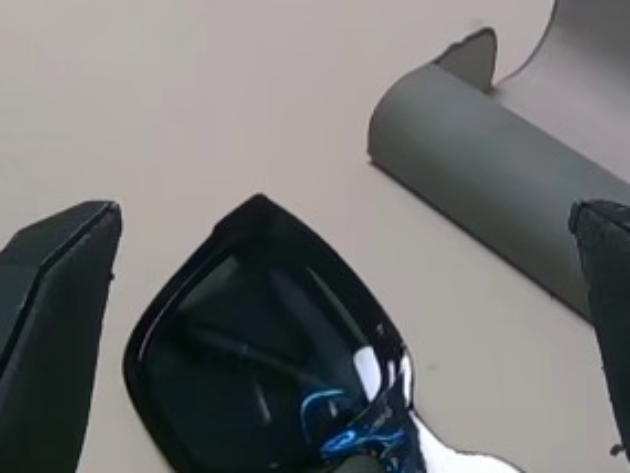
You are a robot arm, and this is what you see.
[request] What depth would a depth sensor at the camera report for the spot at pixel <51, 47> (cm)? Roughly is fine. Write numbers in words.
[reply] Twenty-seven centimetres.
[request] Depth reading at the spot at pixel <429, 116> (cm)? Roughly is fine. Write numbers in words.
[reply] Twenty-three centimetres.
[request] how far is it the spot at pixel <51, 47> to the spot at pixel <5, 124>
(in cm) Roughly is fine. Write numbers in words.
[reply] Four centimetres.
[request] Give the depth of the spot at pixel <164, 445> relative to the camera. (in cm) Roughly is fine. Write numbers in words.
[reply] Eighteen centimetres.
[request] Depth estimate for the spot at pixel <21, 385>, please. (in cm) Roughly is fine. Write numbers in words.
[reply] Nine centimetres.
